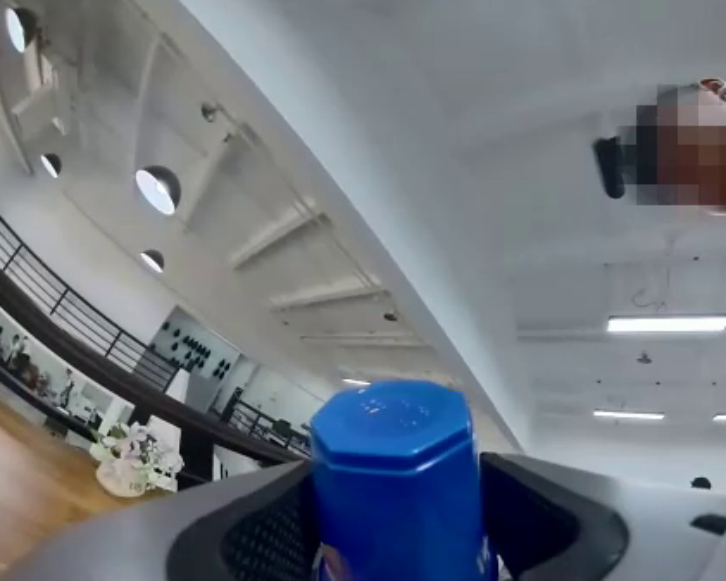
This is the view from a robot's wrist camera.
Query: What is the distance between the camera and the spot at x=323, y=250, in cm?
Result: 463.1
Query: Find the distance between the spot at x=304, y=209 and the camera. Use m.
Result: 3.997
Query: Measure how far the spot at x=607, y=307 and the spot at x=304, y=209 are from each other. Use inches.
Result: 182.8
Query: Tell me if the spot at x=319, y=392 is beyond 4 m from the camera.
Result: yep
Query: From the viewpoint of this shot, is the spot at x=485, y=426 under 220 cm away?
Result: nope
